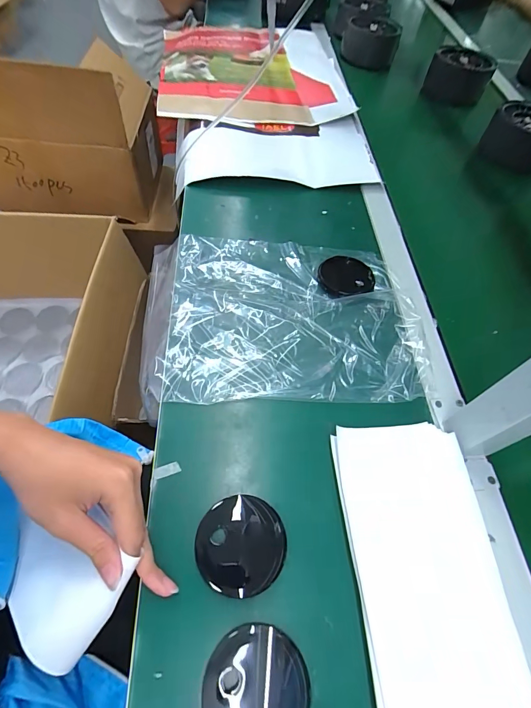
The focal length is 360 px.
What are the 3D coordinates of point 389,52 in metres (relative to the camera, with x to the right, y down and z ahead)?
(0.315, -0.768, 0.909)

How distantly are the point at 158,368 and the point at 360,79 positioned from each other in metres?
1.07

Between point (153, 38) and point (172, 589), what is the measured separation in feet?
4.80

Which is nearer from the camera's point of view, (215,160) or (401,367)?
(401,367)

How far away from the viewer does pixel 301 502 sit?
1.117ft

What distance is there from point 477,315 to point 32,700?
0.95m

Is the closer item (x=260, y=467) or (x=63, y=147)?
(x=260, y=467)

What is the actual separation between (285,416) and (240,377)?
0.220 ft

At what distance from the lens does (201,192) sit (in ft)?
1.90

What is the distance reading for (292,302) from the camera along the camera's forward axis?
46.2 cm

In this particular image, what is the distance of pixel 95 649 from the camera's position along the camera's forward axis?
369mm

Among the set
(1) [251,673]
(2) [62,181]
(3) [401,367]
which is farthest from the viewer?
(2) [62,181]

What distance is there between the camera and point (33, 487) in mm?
272

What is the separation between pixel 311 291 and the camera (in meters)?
0.48

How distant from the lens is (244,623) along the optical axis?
0.938ft

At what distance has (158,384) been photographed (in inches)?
15.21

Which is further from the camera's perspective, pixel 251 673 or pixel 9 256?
pixel 9 256

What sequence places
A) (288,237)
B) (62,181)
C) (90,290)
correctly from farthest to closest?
(62,181), (90,290), (288,237)

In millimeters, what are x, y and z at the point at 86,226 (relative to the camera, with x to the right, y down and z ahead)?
(-366, -261, 729)

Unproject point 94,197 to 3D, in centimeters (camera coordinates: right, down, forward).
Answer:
(-45.8, -42.0, 95.7)

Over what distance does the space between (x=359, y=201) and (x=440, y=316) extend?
40.6 centimetres

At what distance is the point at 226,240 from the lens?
1.701 feet

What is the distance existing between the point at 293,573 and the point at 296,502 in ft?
0.19
